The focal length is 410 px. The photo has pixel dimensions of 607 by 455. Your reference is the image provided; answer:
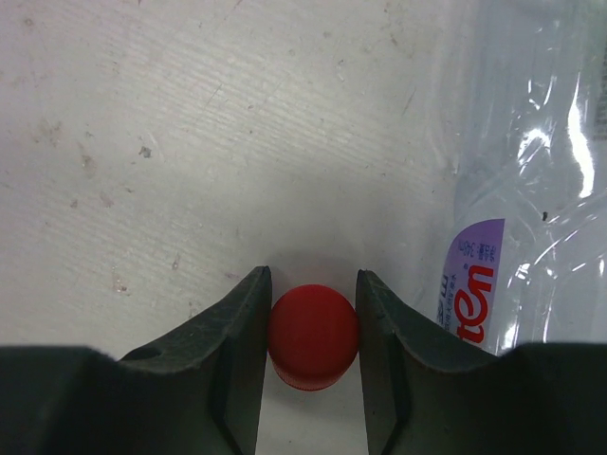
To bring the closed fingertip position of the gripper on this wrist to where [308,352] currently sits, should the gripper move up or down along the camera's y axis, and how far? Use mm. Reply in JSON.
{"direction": "down", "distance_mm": 20}

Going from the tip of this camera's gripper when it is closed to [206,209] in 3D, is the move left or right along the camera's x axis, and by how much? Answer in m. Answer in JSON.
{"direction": "left", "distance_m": 0.038}

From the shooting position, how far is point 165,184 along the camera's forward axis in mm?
149

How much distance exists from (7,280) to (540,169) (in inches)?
7.89

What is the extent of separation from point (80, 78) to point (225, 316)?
4.09 inches

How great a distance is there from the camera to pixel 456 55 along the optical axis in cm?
14.6

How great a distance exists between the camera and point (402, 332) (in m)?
0.09

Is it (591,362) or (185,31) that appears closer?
(591,362)

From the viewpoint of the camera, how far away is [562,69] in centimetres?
14.7

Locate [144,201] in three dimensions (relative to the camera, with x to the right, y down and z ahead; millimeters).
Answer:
(-57, -9, 149)

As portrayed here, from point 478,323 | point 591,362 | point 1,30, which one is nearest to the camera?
point 591,362

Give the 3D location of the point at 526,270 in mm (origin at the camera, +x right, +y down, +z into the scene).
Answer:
(86, 17, 154)

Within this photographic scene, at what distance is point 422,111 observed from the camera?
0.15 m

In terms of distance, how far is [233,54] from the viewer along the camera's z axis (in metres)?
0.14

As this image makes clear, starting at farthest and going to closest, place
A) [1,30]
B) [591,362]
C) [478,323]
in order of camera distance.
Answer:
[1,30]
[478,323]
[591,362]

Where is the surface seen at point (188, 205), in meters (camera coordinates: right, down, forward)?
(-0.041, -0.008, 0.150)

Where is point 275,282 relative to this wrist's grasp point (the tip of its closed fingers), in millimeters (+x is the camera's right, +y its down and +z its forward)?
(-14, 3, 4)

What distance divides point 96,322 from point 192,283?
0.04m

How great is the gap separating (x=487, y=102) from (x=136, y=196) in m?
0.13

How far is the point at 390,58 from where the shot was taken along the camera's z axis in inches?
5.73

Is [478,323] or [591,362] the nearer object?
[591,362]

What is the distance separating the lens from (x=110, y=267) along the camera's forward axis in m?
0.15

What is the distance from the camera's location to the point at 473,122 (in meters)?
0.15

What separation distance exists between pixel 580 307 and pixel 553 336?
0.052ft

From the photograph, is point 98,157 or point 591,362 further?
point 98,157

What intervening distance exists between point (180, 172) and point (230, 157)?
19mm

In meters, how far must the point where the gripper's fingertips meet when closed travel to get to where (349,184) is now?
0.04
